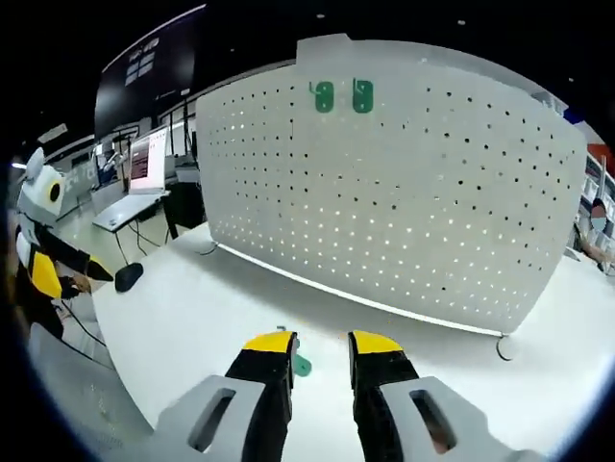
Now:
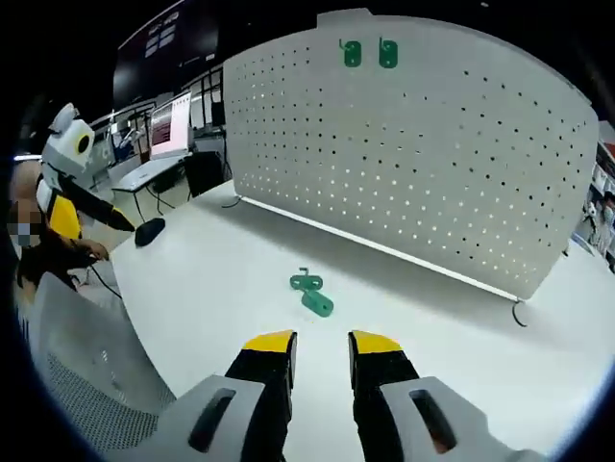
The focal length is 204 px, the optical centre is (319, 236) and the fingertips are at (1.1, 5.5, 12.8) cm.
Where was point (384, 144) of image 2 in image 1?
[361, 181]
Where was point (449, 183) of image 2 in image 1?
[431, 217]
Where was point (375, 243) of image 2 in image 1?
[352, 295]
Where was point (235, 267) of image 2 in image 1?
[214, 324]
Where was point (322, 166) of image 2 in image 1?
[298, 208]
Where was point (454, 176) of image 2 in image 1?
[436, 210]
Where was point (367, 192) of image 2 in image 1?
[343, 232]
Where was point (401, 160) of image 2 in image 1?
[378, 196]
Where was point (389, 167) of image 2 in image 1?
[366, 205]
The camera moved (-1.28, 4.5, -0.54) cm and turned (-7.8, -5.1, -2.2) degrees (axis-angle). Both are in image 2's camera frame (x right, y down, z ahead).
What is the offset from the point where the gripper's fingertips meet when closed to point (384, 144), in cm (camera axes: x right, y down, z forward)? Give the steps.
Match in image 1: (361, 181)
Lens distortion: too large to triangulate
Estimated depth ≈ 25.3 cm
Right of the camera ≈ 9.1 cm
Down from the camera ≈ -12.8 cm
From the fingertips = (right, down, depth) − fingertips = (9.1, -12.8, 25.3) − (1.1, 5.5, 12.8) = (8.0, -18.3, 12.5) cm
Is that point where the fingertips would close? no
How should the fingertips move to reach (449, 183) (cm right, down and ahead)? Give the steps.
Match in image 1: (431, 217)
Lens distortion: too large to triangulate
Estimated depth ≈ 22.8 cm
Right of the camera ≈ 17.5 cm
Down from the camera ≈ -7.2 cm
From the fingertips = (right, down, depth) − fingertips = (17.5, -7.2, 22.8) − (1.1, 5.5, 12.8) = (16.4, -12.7, 10.0) cm
Is that point where the fingertips would close? no
